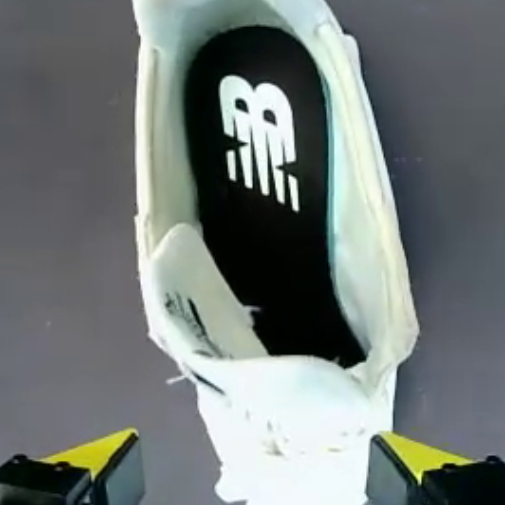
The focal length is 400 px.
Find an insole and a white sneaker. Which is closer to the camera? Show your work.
Insole: at (257, 122), depth ≈ 15.3 cm
White sneaker: at (270, 249), depth ≈ 17.7 cm
Depths: 15.3 < 17.7
Closer: insole
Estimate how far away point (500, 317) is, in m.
0.211
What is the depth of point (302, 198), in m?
0.164
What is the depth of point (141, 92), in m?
0.110
